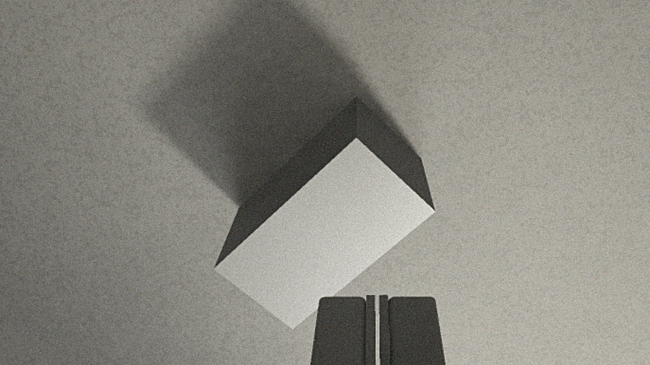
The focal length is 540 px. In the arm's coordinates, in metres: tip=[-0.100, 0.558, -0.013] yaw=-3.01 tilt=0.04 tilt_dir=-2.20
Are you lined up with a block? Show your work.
Block: at (325, 215)
Spot straight below the gripper: (373, 238)
Gap right in the image ≈ -0.016 m
Gap up in the image ≈ 0.009 m
Image right, in the arm's axes = (cos(yaw), sin(yaw)) = (cos(-3.01), sin(-3.01)) = (-0.991, -0.131)
Image up, in the arm's axes = (-sin(yaw), cos(yaw)) = (0.131, -0.991)
Move = gap right × image right + gap up × image up = -0.016 × (-0.991, -0.131) + 0.009 × (0.131, -0.991) = (0.017, -0.007) m
New position = tip + move = (-0.100, 0.558) + (0.017, -0.007) = (-0.083, 0.551) m
Distance to move = √(0.017² + (-0.007)²) = 0.018 m
Lined up (within 0.02 m)? 0.018 < 0.02, so yes
